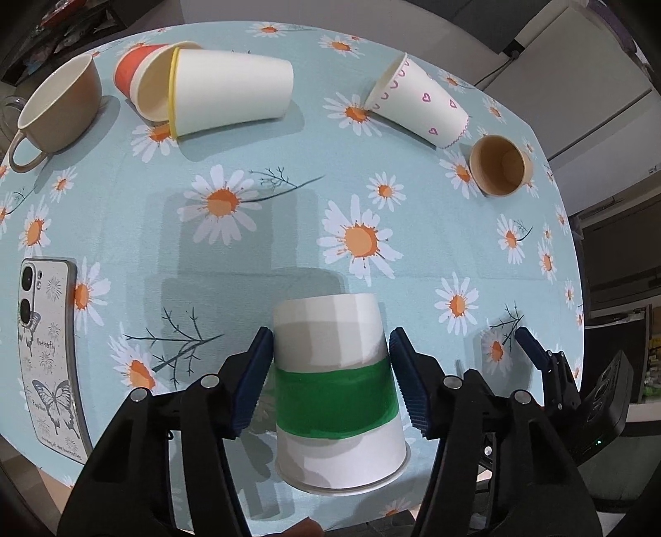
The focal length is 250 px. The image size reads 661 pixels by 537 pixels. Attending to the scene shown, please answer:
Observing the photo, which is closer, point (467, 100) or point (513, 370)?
point (513, 370)

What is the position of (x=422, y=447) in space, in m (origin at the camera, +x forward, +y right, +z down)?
(0.163, 0.076, 0.148)

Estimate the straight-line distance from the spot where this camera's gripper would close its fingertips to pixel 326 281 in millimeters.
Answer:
48

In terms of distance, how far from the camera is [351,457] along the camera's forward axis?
85mm

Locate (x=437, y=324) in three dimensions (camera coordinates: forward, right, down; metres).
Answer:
(0.189, 0.087, 0.044)

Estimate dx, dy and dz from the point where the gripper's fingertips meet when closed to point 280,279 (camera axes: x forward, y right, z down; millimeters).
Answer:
(33, -32, -28)

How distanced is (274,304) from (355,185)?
111mm

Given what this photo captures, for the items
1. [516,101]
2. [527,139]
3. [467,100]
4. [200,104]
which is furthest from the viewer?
[516,101]

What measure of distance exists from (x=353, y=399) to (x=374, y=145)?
0.206 metres

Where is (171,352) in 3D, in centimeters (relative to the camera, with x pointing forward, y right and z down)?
(13.2, -10.1, 5.3)

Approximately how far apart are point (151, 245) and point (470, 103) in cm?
46.1

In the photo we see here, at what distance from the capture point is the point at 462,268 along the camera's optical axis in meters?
0.209

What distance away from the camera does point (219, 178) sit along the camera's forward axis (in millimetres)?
165

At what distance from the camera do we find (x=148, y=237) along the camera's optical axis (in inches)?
5.61

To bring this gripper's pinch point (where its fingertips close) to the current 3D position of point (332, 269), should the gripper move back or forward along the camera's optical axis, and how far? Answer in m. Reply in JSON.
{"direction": "forward", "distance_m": 0.044}

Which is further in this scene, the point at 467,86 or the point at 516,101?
the point at 516,101

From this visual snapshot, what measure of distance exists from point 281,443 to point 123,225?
175 millimetres

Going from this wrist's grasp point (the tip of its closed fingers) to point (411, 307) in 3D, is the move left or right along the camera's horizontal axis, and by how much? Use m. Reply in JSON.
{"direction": "right", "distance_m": 0.062}

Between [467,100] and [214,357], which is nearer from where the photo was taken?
[214,357]

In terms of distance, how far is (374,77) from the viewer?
0.242 metres

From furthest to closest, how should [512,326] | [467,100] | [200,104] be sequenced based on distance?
[467,100]
[512,326]
[200,104]

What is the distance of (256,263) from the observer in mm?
161

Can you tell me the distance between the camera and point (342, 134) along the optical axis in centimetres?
20.4

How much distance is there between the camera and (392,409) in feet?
0.323

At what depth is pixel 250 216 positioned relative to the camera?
0.166m

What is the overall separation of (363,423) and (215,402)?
0.059 m

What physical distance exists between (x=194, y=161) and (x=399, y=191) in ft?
0.556
